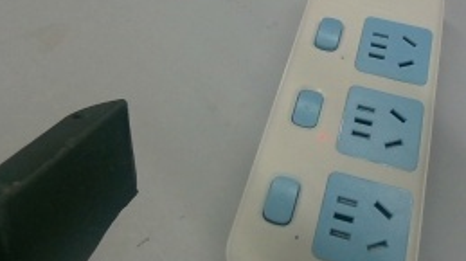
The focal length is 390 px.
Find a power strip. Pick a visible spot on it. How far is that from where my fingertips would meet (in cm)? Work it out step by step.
Where the fingertips would meet: pixel (318, 110), depth ≈ 11.2 cm
Power strip: pixel (348, 143), depth ≈ 16.6 cm
Forward = object depth - fingertip depth = 16.6 - 11.2 = 5.4 cm
Right of the fingertips ≈ 1.7 cm
Down from the fingertips ≈ 1.7 cm
Total distance = √(forward² + right² + down²) = √(5.4² + 1.7² + 1.7²) = 5.9 cm
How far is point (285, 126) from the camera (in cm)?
17.0
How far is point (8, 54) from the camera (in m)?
0.224
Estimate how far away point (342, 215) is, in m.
0.151
